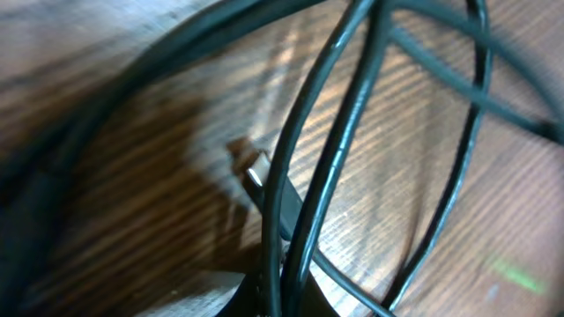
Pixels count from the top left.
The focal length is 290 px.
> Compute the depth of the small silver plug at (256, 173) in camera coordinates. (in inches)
Maybe 3.3 inches.
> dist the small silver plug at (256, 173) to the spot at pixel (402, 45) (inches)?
Looks like 2.6 inches.
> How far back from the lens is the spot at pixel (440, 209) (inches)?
I'd estimate 5.2 inches.
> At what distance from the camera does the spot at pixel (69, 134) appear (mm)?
Its depth is about 63 millimeters.
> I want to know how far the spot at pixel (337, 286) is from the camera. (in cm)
Maybe 11.6 centimeters.
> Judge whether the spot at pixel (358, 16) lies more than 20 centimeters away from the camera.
No.
